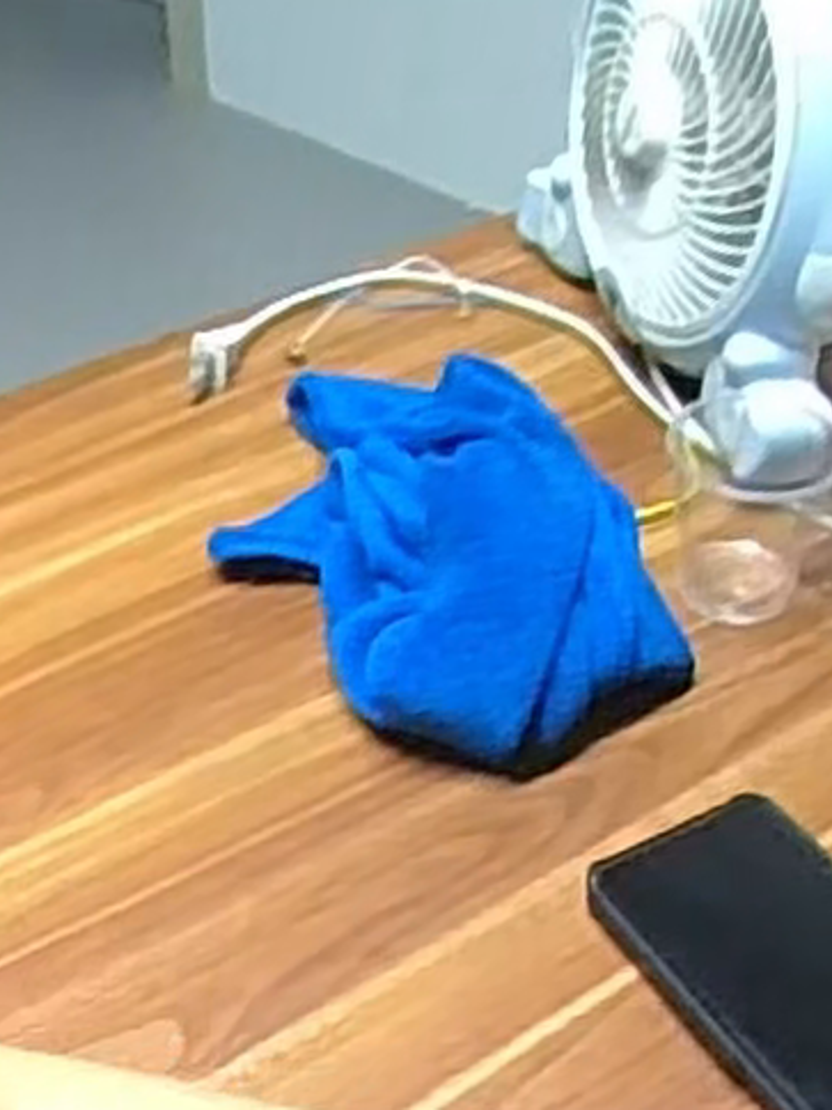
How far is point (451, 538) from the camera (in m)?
0.686
